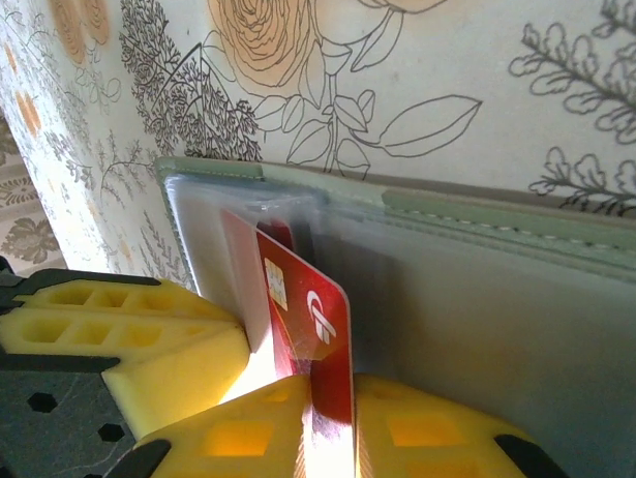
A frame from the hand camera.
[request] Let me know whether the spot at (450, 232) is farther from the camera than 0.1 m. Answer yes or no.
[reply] no
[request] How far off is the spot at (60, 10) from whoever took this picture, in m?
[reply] Around 0.183 m.
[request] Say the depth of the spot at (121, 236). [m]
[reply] It's roughly 0.254 m from the lens.
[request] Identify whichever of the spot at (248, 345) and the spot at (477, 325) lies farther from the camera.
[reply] The spot at (248, 345), it's more distant.
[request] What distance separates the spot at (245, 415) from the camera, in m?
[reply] Approximately 0.071 m.
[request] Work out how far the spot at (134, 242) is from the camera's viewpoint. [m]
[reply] Approximately 0.234 m.
